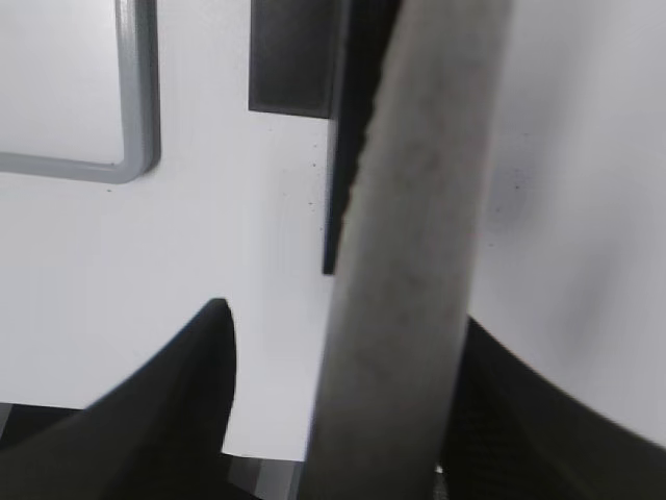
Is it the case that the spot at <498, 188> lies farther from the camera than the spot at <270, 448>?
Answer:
No
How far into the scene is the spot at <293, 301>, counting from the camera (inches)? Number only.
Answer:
8.9
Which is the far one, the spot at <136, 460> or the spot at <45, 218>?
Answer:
spot at <45, 218>
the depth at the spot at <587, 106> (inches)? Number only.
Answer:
7.4
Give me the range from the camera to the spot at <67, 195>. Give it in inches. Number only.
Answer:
8.0
